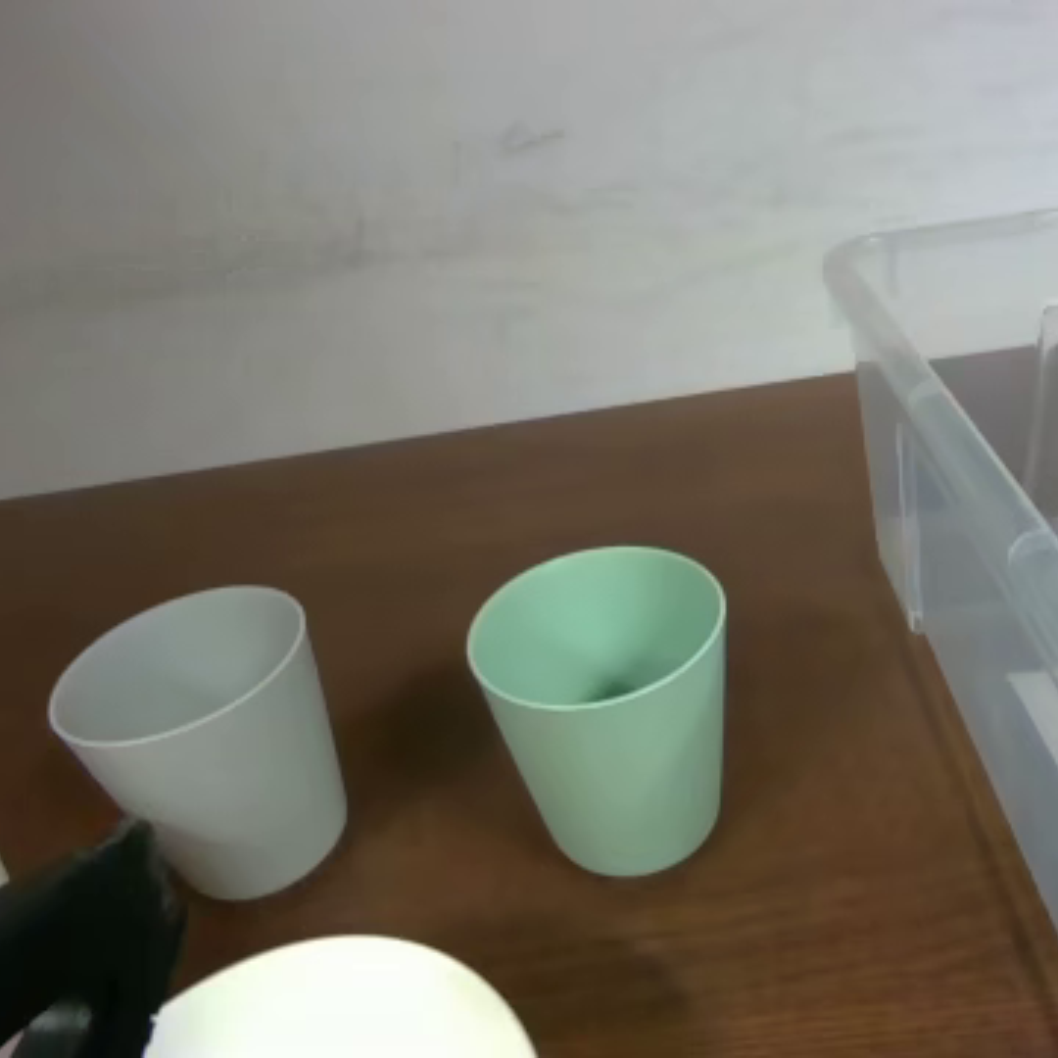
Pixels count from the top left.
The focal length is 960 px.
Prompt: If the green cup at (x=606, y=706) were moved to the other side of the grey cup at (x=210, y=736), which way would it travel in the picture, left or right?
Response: left

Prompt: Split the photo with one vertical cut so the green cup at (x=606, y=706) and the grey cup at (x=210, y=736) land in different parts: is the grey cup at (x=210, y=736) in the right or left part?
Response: left

